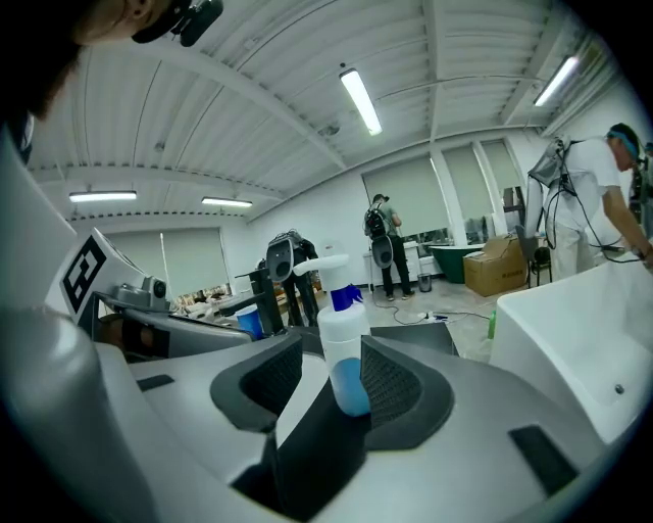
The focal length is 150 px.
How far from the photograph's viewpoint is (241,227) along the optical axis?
463.6 centimetres

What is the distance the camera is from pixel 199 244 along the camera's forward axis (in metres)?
3.65

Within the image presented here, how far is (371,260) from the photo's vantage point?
9.316 ft

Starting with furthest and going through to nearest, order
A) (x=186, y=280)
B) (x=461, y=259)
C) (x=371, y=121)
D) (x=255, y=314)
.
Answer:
(x=186, y=280) → (x=461, y=259) → (x=371, y=121) → (x=255, y=314)

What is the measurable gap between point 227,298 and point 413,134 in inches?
232.10

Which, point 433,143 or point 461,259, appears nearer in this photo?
point 461,259

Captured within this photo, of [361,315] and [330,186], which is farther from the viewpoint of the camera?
[330,186]

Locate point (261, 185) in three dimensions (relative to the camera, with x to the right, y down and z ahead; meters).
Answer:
(-1.569, -1.786, 3.246)

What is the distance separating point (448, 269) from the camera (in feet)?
7.13

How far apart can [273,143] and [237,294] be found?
4.15m

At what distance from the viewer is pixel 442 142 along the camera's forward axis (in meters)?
2.26

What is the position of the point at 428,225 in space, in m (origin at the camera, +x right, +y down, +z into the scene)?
(2.091, -0.752, 2.850)

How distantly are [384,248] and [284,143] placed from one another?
2.35 metres

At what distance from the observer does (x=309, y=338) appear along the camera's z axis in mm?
341

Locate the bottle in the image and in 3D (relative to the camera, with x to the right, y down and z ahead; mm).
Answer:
[343, 333], at (13, 61, 122)

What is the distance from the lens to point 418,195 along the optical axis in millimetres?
2828

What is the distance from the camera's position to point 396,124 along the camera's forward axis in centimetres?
203.0

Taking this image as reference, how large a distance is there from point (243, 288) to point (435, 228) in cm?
542.8
